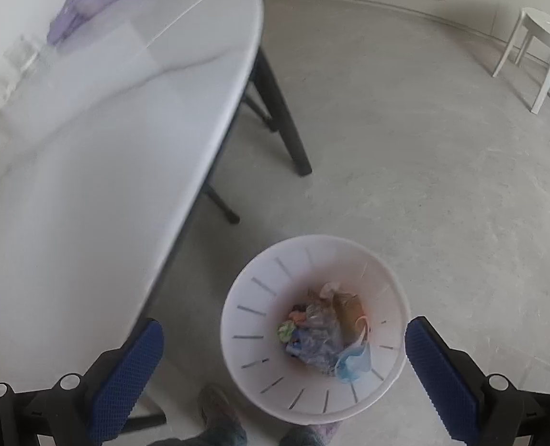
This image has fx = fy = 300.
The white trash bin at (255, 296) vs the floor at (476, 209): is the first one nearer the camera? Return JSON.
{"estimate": true}

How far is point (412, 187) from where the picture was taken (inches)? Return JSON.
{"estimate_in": 36.9}

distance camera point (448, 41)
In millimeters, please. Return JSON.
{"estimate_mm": 1196}

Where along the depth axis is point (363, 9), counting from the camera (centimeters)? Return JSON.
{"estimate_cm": 144.8}

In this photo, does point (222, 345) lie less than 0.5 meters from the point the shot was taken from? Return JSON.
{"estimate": true}

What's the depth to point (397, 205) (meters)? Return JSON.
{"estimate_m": 0.927}

